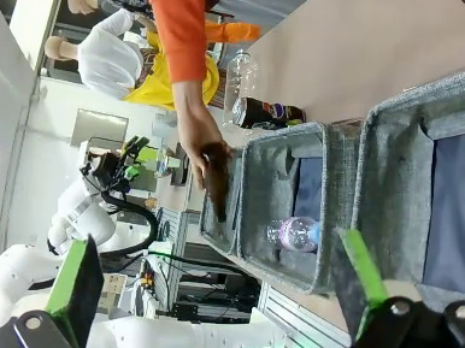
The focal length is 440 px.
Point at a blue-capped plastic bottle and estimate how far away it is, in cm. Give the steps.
Position in the image: (295, 234)
Endpoints: (293, 217), (293, 251)
Apparent size = 251 - 217 = 34 px
Actual size ≈ 5.3 cm
Distance = focal length · actual size / apparent size = 440 · 5.3 / 34 = 68.6 cm
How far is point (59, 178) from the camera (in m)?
5.372
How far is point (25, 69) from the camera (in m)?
5.228
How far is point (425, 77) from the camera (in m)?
0.484
